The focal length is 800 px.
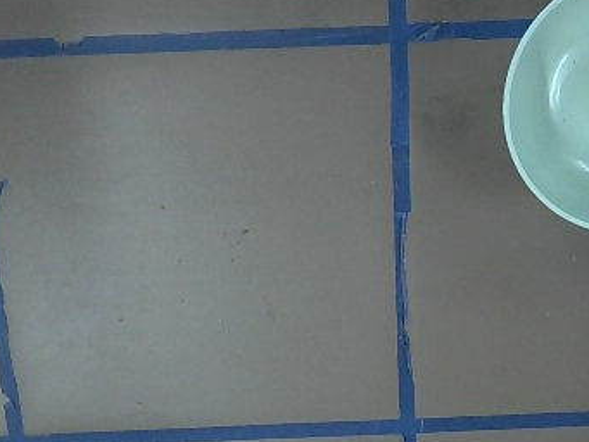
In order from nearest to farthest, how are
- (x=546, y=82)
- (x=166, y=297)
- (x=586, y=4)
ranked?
(x=586, y=4) → (x=546, y=82) → (x=166, y=297)

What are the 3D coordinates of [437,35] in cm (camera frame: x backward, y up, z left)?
(-45.2, 10.5, -8.1)

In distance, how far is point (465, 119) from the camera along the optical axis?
1.510ft

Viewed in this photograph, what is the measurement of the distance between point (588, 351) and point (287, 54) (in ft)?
0.840

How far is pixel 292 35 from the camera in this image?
1.513 feet

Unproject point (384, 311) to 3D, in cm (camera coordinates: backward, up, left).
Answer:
(-48.9, -5.6, -5.5)

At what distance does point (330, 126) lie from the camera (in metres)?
0.469

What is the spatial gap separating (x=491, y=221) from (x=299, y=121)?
12.8 cm

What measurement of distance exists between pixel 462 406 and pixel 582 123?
0.191m

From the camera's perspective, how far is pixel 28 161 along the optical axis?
1.617ft

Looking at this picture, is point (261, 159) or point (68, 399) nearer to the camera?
point (261, 159)

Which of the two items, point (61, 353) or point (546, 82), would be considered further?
point (61, 353)

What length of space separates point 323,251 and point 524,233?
121 mm

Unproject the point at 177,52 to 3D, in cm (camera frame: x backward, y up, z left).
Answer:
(-47.0, 9.5, 6.5)

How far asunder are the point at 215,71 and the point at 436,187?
0.470ft

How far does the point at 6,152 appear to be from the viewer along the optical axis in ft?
1.617

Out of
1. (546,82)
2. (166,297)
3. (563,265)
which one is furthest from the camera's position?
(166,297)

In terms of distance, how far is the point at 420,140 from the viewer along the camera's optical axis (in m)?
0.465

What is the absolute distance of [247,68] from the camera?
18.41 inches

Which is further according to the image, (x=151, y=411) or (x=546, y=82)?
(x=151, y=411)

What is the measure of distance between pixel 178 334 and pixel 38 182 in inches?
4.76

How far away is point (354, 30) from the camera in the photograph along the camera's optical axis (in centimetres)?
45.7

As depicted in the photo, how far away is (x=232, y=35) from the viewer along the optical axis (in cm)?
46.5
